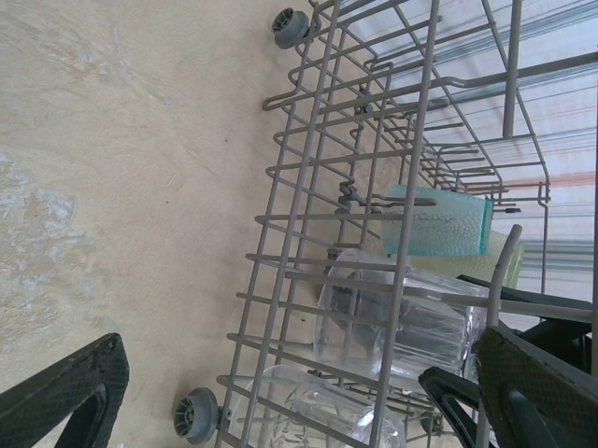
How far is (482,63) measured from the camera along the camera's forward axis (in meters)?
0.493

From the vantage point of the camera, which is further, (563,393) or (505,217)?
(505,217)

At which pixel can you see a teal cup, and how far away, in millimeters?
(434,221), 350 millimeters

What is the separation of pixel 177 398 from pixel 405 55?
1.646 feet

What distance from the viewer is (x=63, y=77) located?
0.699ft

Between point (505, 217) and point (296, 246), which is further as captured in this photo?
point (505, 217)

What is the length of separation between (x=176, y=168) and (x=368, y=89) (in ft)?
0.895

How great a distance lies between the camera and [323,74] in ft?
0.881

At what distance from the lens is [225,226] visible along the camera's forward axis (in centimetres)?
30.0

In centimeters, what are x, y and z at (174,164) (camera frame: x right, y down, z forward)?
(-8.9, -4.2, 26.7)

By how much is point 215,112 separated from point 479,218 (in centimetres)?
25.6

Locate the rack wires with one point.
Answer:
(280, 233)

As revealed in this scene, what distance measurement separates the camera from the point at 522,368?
7.4cm

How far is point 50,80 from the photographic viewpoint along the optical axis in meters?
0.208

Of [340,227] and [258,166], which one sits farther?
[340,227]

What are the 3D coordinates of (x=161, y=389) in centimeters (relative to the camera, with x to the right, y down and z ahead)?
(-9.4, 11.8, 25.4)

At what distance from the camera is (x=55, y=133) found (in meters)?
0.209

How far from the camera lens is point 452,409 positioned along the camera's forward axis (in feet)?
0.601

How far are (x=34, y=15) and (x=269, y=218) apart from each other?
0.652ft
